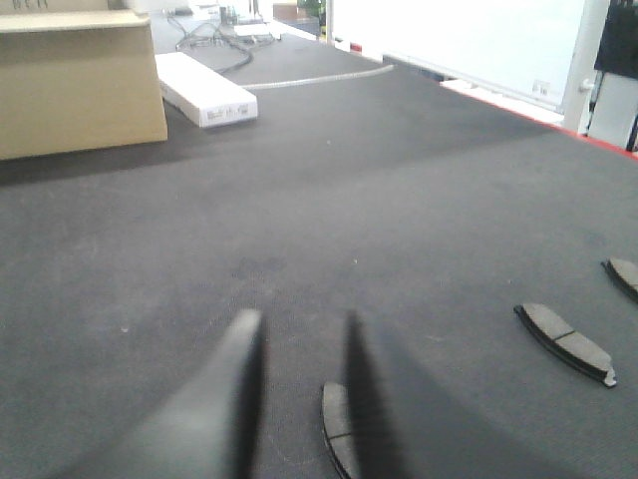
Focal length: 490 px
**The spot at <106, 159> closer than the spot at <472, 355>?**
No

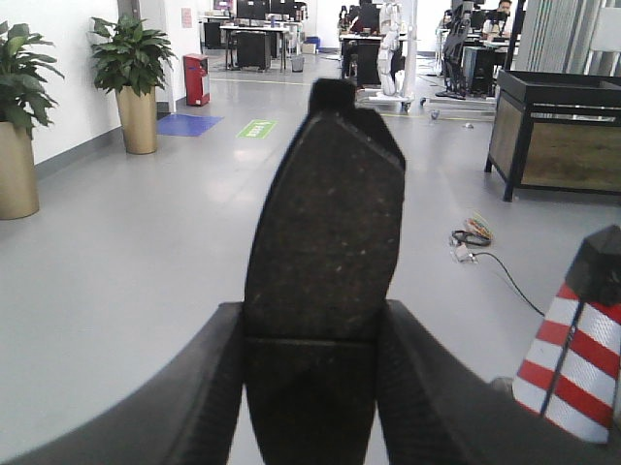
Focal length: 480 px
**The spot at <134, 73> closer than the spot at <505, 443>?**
No

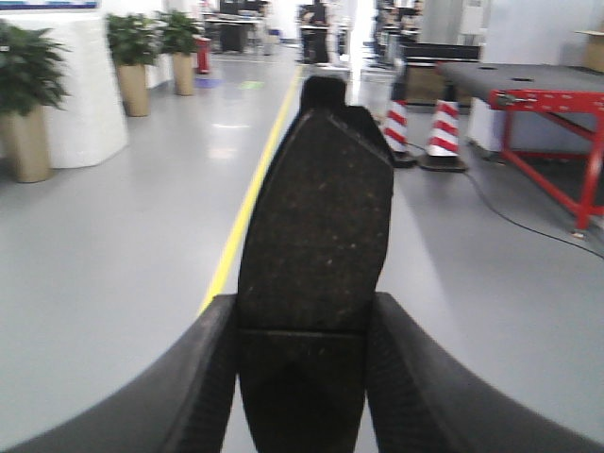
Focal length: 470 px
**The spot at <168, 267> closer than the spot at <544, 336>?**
No

